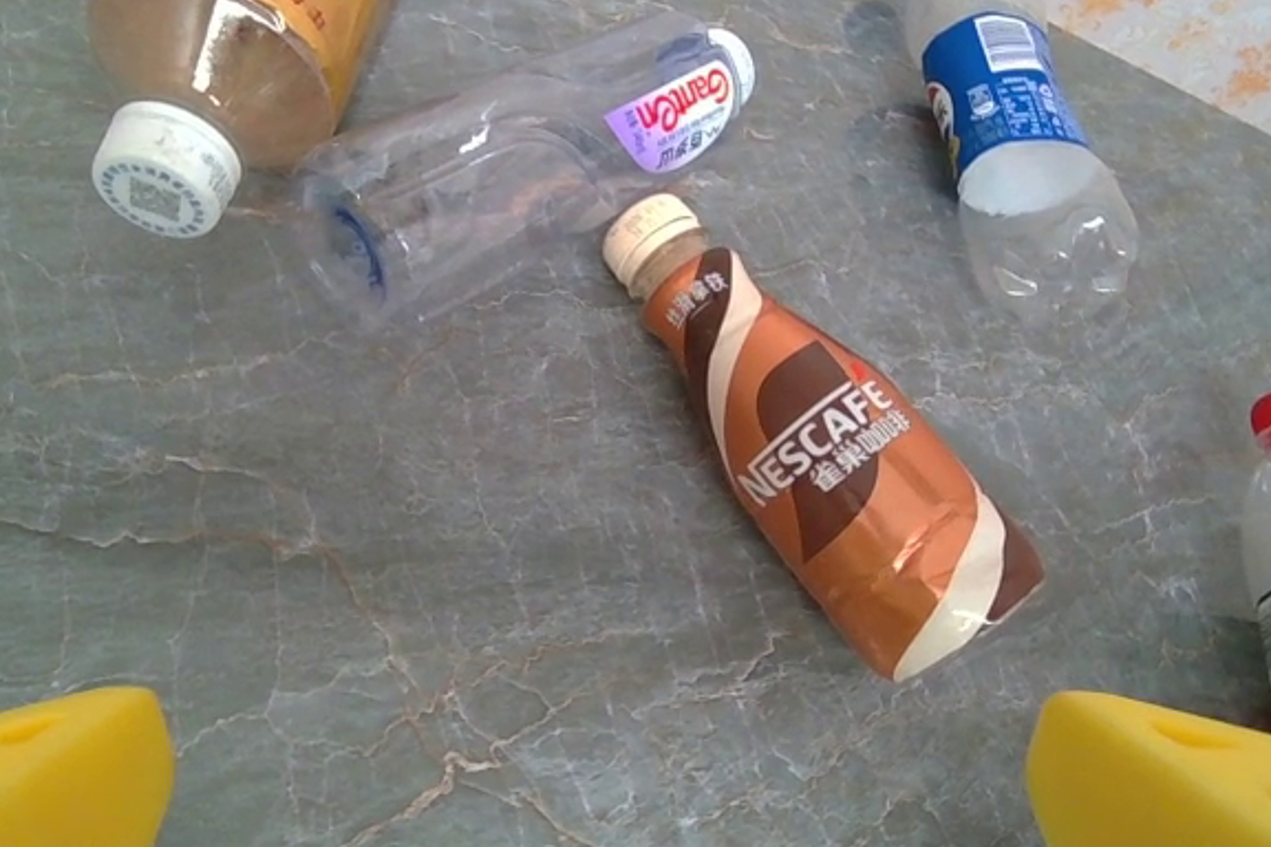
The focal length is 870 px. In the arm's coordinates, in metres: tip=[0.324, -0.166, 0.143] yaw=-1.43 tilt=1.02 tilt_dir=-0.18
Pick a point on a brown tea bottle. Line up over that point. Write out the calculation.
Brown tea bottle: at (257, 14)
Where the gripper would land: (347, 807)
Offset right in the image ~ -0.056 m
Offset up in the image ~ 0.170 m
Image right, in the arm's axes = (cos(yaw), sin(yaw)) = (cos(-1.43), sin(-1.43)) = (0.140, -0.990)
Image up, in the arm's axes = (-sin(yaw), cos(yaw)) = (0.990, 0.140)
Move = offset right * image right + offset up * image up = -0.056 * (0.140, -0.990) + 0.170 * (0.990, 0.140) = (0.160, 0.079) m
Target = tip + move = (0.324, -0.166) + (0.160, 0.079) = (0.484, -0.087) m
Length of the move = sqrt(0.160**2 + 0.079**2) = 0.178 m
Lined up before moving (within 0.02 m)? 0.178 >= 0.02, so no
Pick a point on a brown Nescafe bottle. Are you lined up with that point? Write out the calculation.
Brown Nescafe bottle: at (830, 466)
Where the gripper would land: (347, 807)
Offset right in the image ~ 0.113 m
Offset up in the image ~ 0.087 m
Image right, in the arm's axes = (cos(yaw), sin(yaw)) = (cos(-1.43), sin(-1.43)) = (0.140, -0.990)
Image up, in the arm's axes = (-sin(yaw), cos(yaw)) = (0.990, 0.140)
Move = offset right * image right + offset up * image up = 0.113 * (0.140, -0.990) + 0.087 * (0.990, 0.140) = (0.102, -0.100) m
Target = tip + move = (0.324, -0.166) + (0.102, -0.100) = (0.426, -0.266) m
Length of the move = sqrt(0.102**2 + (-0.100)**2) = 0.143 m
Lined up (within 0.02 m)? 0.143 >= 0.02, so no
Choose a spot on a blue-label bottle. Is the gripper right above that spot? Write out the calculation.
Blue-label bottle: at (1007, 113)
Where the gripper would land: (347, 807)
Offset right in the image ~ 0.238 m
Offset up in the image ~ 0.275 m
Image right, in the arm's axes = (cos(yaw), sin(yaw)) = (cos(-1.43), sin(-1.43)) = (0.140, -0.990)
Image up, in the arm's axes = (-sin(yaw), cos(yaw)) = (0.990, 0.140)
Move = offset right * image right + offset up * image up = 0.238 * (0.140, -0.990) + 0.275 * (0.990, 0.140) = (0.306, -0.197) m
Target = tip + move = (0.324, -0.166) + (0.306, -0.197) = (0.630, -0.363) m
Length of the move = sqrt(0.306**2 + (-0.197)**2) = 0.364 m
Lined up (within 0.02 m)? 0.364 >= 0.02, so no
